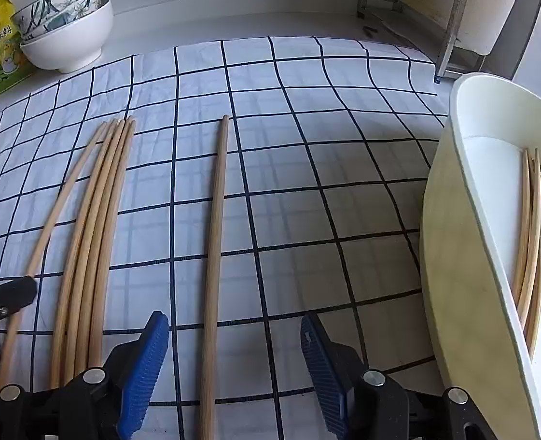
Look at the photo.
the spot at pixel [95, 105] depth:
24.1 centimetres
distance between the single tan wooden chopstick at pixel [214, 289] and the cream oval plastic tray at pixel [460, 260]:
11.8 centimetres
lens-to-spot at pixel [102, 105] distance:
24.1 centimetres
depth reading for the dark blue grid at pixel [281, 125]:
22.2 centimetres
